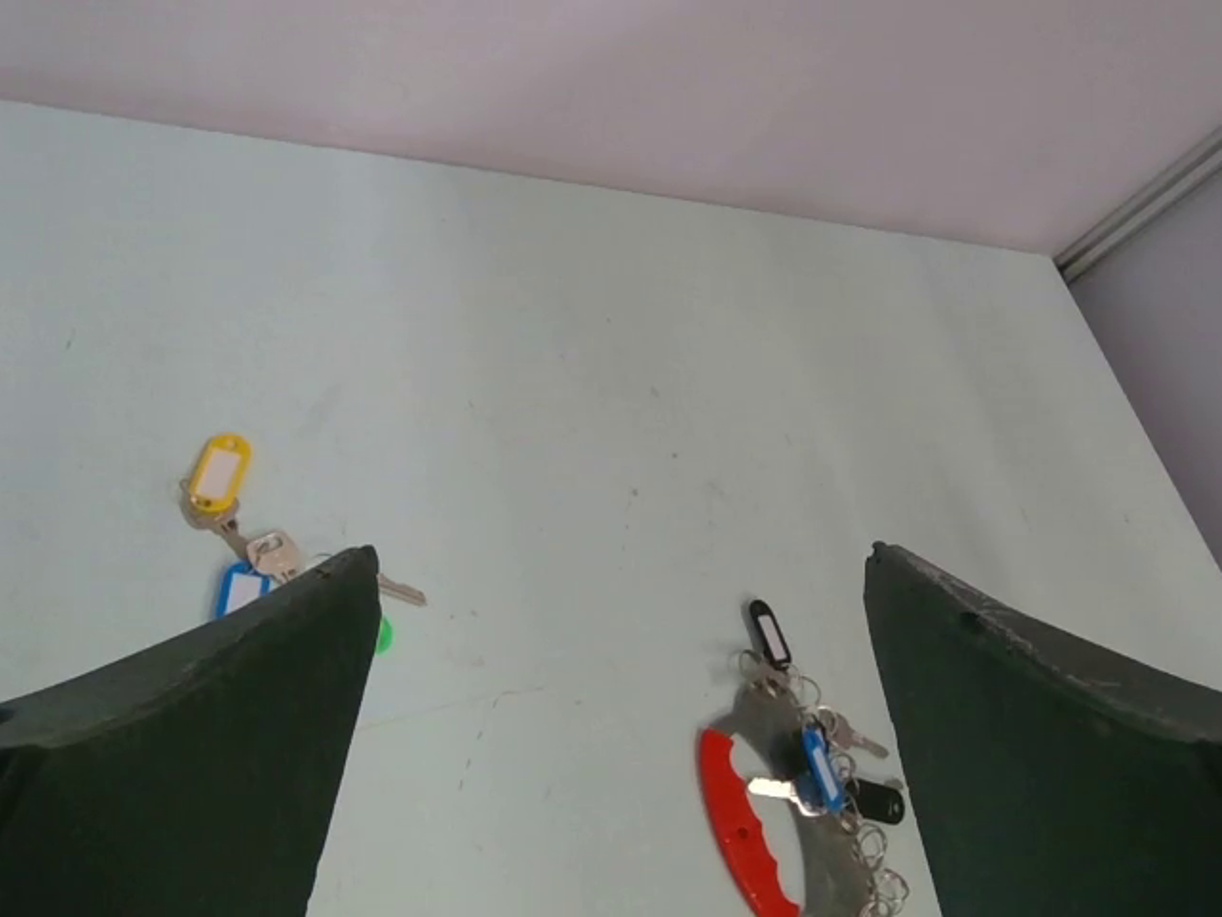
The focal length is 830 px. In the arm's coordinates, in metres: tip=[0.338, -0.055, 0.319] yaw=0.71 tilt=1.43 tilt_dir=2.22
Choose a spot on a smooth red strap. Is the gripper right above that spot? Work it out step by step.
Smooth red strap: at (739, 831)
Where the gripper would land: (375, 808)
Error right in the image ≈ 0.203 m
Error up in the image ≈ -0.002 m
Image right, in the arm's axes = (cos(yaw), sin(yaw)) = (cos(0.71), sin(0.71)) = (0.758, 0.652)
Image up, in the arm's axes = (-sin(yaw), cos(yaw)) = (-0.652, 0.758)
Move = error right × image right + error up × image up = 0.203 × (0.758, 0.652) + (-0.002) × (-0.652, 0.758) = (0.155, 0.131) m
New position = tip + move = (0.338, -0.055) + (0.155, 0.131) = (0.493, 0.076) m
Distance to move = √(0.155² + 0.131²) = 0.203 m
Lined up (within 0.02 m)? 0.203 ≥ 0.02, so no
